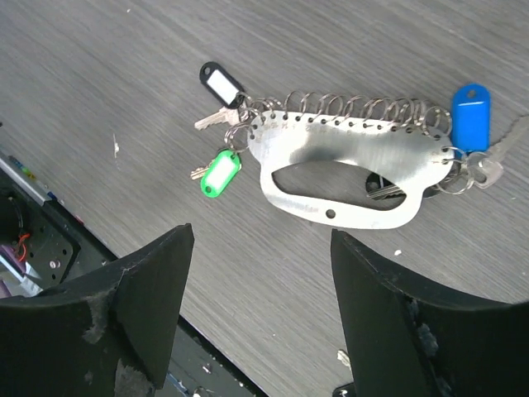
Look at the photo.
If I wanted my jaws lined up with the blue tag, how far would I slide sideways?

137 millimetres right

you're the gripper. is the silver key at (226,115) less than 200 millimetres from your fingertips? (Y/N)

Y

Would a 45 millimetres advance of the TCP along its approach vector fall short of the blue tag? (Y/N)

Y

